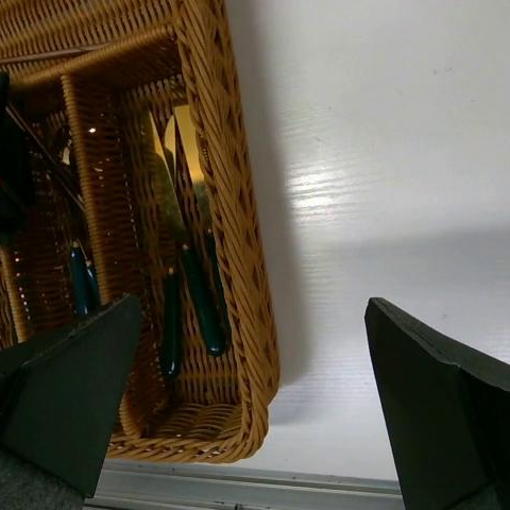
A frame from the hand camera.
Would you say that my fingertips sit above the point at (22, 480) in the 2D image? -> Yes.
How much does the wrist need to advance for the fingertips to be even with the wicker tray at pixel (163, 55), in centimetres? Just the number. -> 18.8
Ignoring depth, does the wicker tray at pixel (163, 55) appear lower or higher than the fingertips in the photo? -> Higher.
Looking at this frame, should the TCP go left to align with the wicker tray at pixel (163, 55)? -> Yes.
